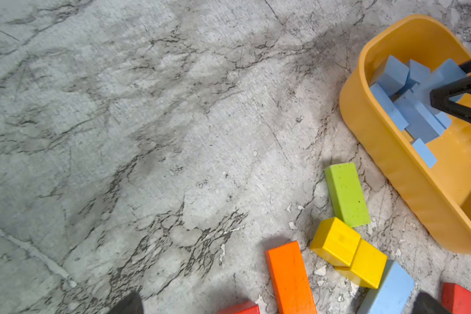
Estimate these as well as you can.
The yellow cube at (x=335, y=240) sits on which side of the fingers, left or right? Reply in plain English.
Compared with the jaws, the yellow cube at (x=335, y=240) is off to the right.

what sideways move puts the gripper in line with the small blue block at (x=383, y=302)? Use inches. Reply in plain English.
Laterally, the small blue block at (x=383, y=302) lies away from the gripper tips by 3.8 inches right.

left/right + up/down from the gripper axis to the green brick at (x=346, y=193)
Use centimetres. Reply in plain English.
To line the gripper up with the green brick at (x=346, y=193) in its own frame, it should move 7.1 centimetres right and 6.4 centimetres down.

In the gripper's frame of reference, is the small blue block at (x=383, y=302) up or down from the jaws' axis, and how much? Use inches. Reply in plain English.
In the gripper frame, the vertical correction needed to align with the small blue block at (x=383, y=302) is 5.2 inches down.

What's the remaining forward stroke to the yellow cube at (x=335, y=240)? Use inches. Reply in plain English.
The axial distance from the jaws to the yellow cube at (x=335, y=240) is 4.3 inches.

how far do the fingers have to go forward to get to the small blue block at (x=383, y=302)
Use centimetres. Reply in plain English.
The approach depth from the fingertips to the small blue block at (x=383, y=302) is about 9.4 centimetres.

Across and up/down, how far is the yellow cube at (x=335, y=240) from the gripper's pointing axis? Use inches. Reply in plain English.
Aligning the claw with the yellow cube at (x=335, y=240) in the gripper's own frame takes 2.1 inches right and 3.1 inches down.

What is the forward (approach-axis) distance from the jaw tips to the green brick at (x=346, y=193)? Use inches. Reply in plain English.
The along-axis distance from the fingertips to the green brick at (x=346, y=193) works out to 6.0 inches.

